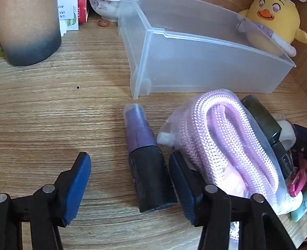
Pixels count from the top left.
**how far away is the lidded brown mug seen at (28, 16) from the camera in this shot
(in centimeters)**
11.4 cm.

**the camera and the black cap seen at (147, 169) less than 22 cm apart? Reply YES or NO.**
YES.

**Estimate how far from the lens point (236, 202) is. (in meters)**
The camera is 0.073 m from point (236, 202).

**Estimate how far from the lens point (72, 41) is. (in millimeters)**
Somewhere near 207 mm.

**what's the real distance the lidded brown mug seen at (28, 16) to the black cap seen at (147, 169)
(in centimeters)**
That's roughly 18.7 cm.

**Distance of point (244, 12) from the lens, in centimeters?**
The depth is 33.9 cm.

